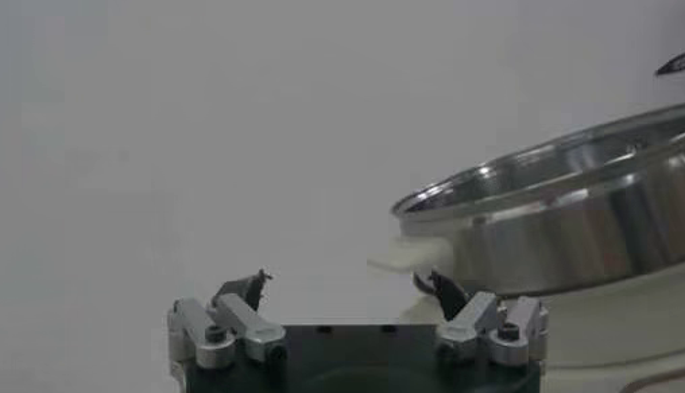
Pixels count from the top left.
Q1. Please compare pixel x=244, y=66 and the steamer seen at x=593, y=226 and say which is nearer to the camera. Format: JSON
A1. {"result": "steamer seen at x=593, y=226"}

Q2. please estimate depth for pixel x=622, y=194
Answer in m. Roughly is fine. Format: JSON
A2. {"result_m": 0.27}

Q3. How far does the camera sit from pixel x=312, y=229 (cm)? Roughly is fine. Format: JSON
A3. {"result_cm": 68}

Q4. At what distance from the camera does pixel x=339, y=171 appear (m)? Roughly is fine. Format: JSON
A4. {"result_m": 0.69}

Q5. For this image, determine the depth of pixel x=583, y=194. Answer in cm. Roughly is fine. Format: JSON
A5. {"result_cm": 28}

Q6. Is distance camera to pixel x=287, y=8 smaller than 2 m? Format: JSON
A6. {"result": true}

